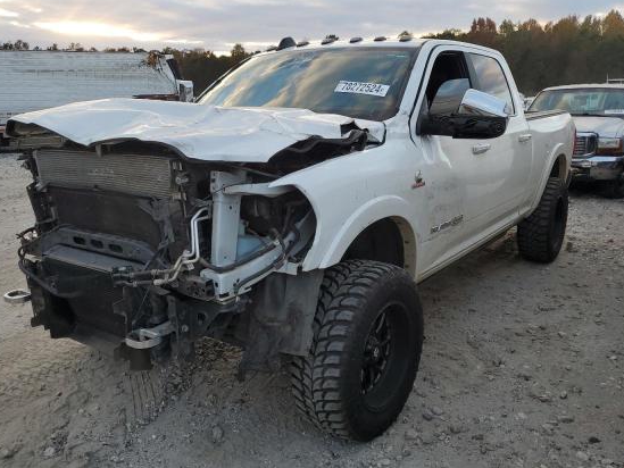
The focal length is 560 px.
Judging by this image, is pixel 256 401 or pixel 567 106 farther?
pixel 567 106

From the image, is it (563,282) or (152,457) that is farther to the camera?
(563,282)

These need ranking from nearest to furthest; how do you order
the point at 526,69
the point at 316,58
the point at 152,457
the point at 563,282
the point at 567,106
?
the point at 152,457 < the point at 316,58 < the point at 563,282 < the point at 567,106 < the point at 526,69

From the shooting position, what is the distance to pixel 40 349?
12.1ft

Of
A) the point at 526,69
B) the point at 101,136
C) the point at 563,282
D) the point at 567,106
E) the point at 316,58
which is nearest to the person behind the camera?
the point at 101,136

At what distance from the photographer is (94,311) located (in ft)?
8.72

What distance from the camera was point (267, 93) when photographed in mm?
3694

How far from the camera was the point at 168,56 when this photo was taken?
2228 cm

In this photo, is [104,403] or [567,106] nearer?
[104,403]

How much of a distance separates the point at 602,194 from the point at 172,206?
8739 mm

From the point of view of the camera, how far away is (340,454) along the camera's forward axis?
8.98ft

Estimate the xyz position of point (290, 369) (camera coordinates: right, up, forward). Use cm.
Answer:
(-10, -64, 265)

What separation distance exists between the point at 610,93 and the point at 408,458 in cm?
932

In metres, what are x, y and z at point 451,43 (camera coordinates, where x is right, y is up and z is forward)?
(0.95, 1.30, 3.88)

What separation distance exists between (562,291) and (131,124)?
3.95 metres

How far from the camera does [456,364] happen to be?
360cm

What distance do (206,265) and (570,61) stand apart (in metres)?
57.3

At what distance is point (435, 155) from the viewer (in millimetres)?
3327

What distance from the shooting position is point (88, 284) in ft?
8.47

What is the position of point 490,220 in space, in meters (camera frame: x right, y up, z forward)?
(1.33, 0.10, 4.26)

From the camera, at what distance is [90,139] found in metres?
2.28

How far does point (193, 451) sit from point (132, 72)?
69.1 feet

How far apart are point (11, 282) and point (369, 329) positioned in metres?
3.78
